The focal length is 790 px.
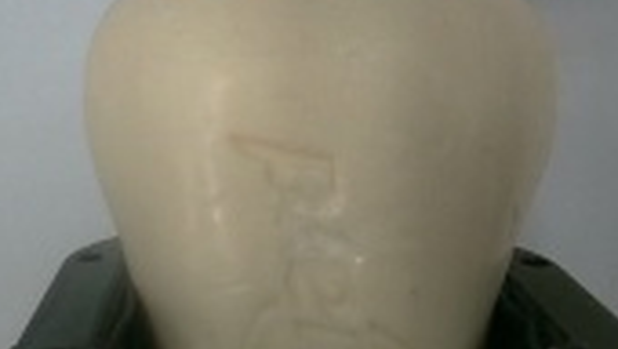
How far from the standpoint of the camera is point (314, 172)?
0.06 metres

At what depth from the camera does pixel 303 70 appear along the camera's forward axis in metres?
0.06

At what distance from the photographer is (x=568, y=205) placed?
19.2cm

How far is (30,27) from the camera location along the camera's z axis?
0.18 m

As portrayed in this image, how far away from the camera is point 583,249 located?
193 mm

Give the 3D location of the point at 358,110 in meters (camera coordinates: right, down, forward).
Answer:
(0.004, -0.005, 0.063)

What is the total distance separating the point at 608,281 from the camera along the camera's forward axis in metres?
0.19

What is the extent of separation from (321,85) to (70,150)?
12.8cm

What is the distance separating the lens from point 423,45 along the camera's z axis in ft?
0.21

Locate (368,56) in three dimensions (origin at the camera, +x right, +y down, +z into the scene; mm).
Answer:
(4, -9, 64)

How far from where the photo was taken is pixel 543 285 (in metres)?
0.09

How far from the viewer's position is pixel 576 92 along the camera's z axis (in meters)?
0.19

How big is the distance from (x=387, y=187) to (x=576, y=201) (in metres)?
0.14

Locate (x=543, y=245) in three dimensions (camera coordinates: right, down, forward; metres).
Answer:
(0.055, 0.017, 0.192)
